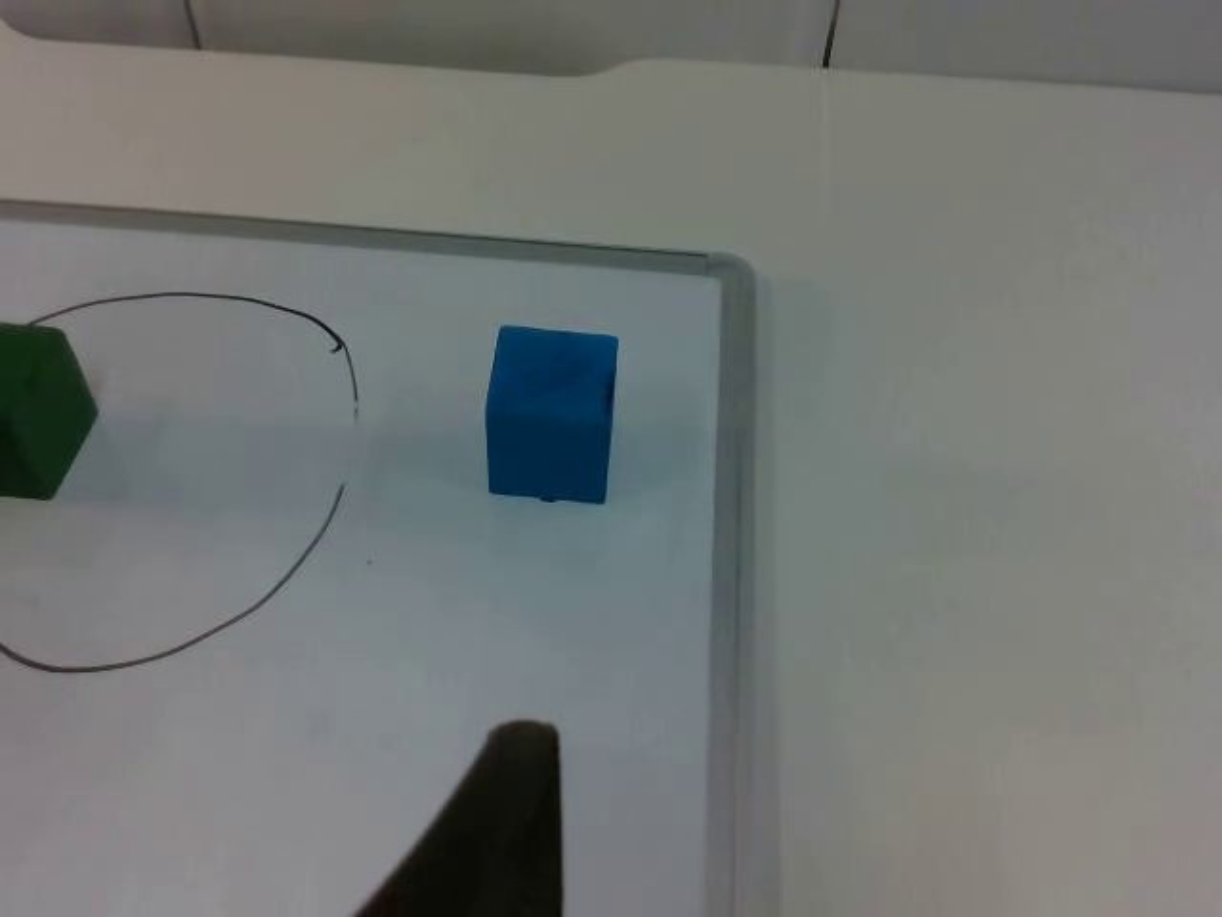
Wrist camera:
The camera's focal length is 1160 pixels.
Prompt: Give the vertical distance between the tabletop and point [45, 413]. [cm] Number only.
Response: 4.6

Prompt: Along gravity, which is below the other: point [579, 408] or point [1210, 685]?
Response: point [1210, 685]

